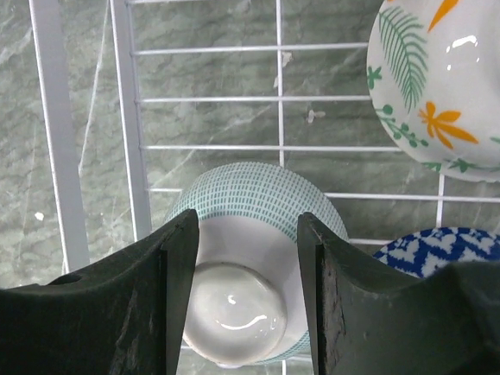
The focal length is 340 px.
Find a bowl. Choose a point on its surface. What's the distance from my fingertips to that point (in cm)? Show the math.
Where the fingertips would meet: at (254, 214), depth ~ 14.9 cm
Bowl: at (246, 319), depth ~ 14.6 cm
Ahead = object depth - fingertip depth = 14.6 - 14.9 = -0.3 cm
Right of the fingertips ~ -0.3 cm
Down from the fingertips ~ 4.5 cm
Total distance = sqrt(ahead**2 + right**2 + down**2) = sqrt((-0.3)**2 + (-0.3)**2 + 4.5**2) = 4.5 cm
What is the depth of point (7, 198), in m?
0.271
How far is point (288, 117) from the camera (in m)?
0.228
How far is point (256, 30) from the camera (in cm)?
22.1
